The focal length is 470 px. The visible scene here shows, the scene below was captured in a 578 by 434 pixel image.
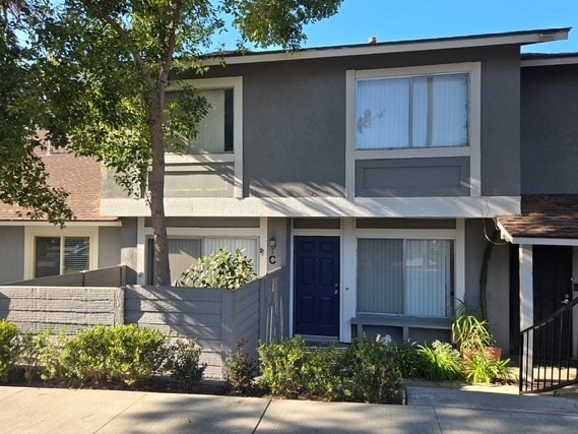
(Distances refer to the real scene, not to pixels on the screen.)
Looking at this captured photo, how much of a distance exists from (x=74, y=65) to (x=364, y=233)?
639cm

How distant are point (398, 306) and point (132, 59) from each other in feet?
23.0

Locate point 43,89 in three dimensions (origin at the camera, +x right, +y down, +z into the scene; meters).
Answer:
(-3.16, -1.63, 5.99)

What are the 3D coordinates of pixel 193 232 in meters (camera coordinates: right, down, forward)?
(-2.20, 0.35, 10.70)

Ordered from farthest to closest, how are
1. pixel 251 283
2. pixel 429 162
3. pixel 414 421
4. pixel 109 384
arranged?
pixel 429 162 > pixel 251 283 > pixel 109 384 > pixel 414 421

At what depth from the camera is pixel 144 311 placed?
21.2ft

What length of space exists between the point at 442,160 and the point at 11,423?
787 cm

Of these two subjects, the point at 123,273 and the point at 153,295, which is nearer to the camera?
the point at 153,295

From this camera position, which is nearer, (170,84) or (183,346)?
(183,346)

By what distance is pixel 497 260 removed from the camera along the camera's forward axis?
938 centimetres

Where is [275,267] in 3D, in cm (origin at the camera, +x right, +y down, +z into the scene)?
(-29, 112, 1021)

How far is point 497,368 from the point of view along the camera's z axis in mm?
7906

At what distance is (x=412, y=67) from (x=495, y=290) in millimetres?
4715

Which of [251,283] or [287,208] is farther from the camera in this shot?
[287,208]

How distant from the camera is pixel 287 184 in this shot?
9721 mm

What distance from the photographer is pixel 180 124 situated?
871 centimetres

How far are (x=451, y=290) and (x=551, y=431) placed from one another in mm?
5125

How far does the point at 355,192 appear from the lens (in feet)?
30.7

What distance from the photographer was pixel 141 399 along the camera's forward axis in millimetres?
5308

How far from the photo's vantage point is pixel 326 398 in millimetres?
5466

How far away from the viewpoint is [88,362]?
5.69 metres

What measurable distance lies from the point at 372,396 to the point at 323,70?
21.7 ft

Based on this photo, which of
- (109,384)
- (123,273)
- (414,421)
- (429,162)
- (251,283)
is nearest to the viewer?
(414,421)
